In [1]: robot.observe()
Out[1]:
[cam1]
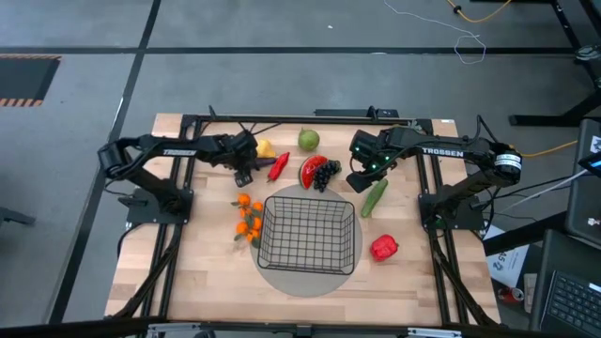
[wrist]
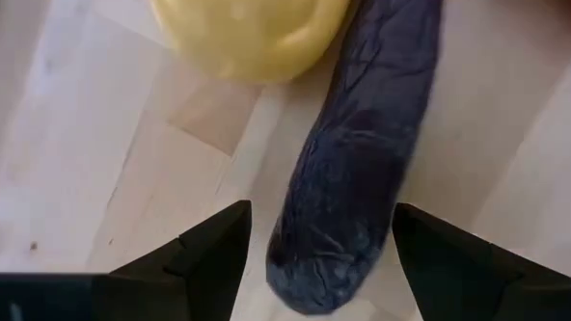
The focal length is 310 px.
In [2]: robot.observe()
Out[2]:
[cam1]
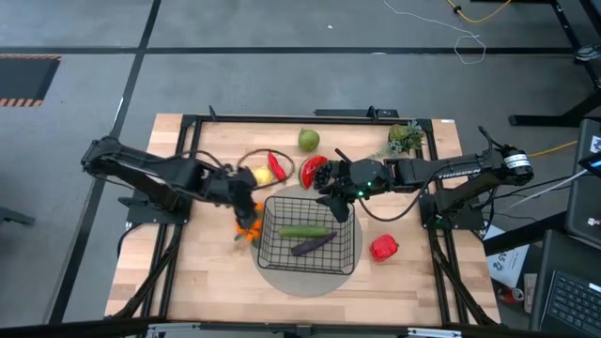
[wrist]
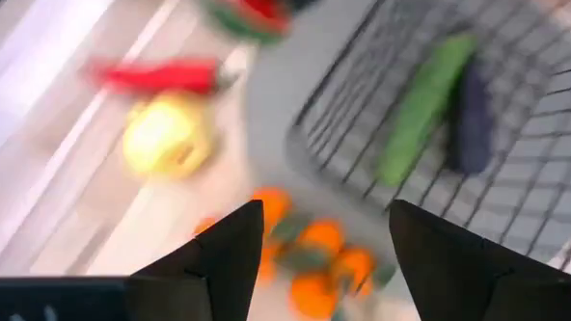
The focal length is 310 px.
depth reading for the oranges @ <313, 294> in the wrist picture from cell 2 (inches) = 10.2
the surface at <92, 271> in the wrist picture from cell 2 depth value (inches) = 11.6
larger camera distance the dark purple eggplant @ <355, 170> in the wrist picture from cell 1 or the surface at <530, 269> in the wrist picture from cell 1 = dark purple eggplant @ <355, 170> in the wrist picture from cell 1
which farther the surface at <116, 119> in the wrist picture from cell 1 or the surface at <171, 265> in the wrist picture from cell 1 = surface at <116, 119> in the wrist picture from cell 1
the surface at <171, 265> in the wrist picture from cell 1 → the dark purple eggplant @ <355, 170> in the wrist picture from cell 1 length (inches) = 2.3
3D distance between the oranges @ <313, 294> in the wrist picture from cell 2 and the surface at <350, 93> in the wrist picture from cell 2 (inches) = 7.9
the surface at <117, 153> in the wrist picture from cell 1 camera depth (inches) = 6.1
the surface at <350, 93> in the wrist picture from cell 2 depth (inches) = 12.9
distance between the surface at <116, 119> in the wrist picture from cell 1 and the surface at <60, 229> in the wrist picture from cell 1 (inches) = 2.7
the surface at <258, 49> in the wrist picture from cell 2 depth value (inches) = 13.2
